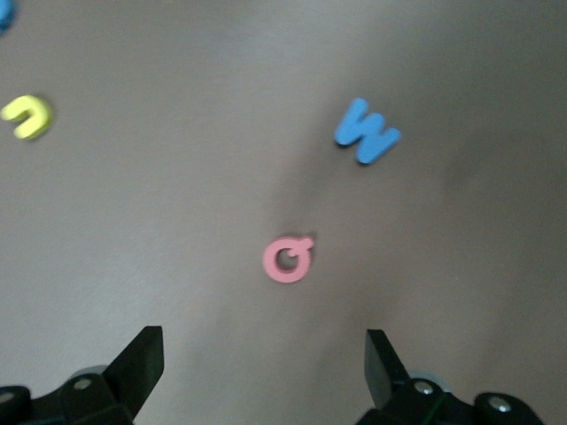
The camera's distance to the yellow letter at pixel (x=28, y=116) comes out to 23.6 cm.
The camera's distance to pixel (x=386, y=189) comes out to 24.1 cm.
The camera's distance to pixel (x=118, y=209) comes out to 24.5 cm.
